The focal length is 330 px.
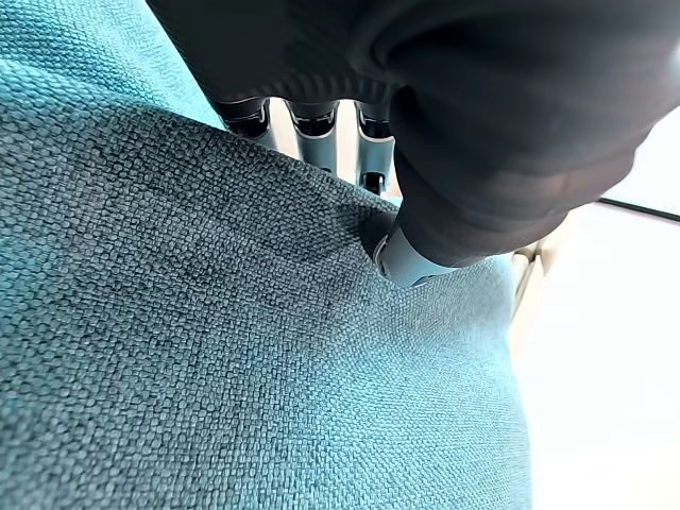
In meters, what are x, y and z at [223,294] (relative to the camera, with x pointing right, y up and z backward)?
(-0.034, -0.006, -0.092)

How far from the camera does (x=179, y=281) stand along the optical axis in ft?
0.286

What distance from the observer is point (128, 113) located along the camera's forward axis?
85mm

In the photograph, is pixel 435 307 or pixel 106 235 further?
pixel 435 307

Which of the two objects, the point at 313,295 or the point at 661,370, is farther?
the point at 661,370

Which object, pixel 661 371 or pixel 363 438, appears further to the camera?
pixel 661 371

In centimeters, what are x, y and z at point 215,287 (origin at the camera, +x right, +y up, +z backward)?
(-3.6, -0.4, -9.1)

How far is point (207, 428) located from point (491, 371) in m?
0.132

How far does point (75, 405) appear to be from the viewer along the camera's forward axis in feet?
0.241

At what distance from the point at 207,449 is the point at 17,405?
41 millimetres

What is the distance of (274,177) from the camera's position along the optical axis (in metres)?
0.099

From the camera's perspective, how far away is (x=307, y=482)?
94mm

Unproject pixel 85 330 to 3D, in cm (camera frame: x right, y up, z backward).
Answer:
(-6.1, -1.3, -7.8)

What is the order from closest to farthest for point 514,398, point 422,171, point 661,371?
point 422,171 < point 514,398 < point 661,371

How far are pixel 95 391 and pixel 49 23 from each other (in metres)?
0.100

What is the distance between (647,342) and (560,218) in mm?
1186

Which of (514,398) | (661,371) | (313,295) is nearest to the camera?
(313,295)

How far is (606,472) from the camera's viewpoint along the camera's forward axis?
0.754 metres

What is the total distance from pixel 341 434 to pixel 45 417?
74 millimetres

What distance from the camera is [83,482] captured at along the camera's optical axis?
0.231 ft

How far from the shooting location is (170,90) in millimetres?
121

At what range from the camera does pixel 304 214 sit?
0.341 ft

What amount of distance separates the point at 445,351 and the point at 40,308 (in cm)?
13.4
